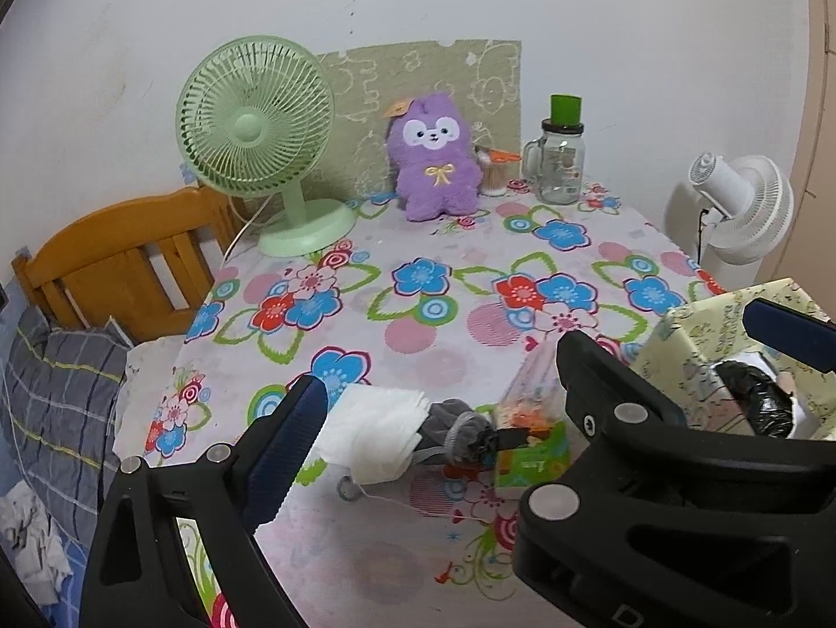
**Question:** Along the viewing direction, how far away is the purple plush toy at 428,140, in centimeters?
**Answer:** 52.5 centimeters

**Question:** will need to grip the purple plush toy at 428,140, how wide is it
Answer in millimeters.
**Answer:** 120 millimeters

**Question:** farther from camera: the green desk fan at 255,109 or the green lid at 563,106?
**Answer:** the green lid

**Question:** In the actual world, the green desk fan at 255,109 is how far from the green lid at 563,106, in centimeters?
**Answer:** 44.2 centimeters

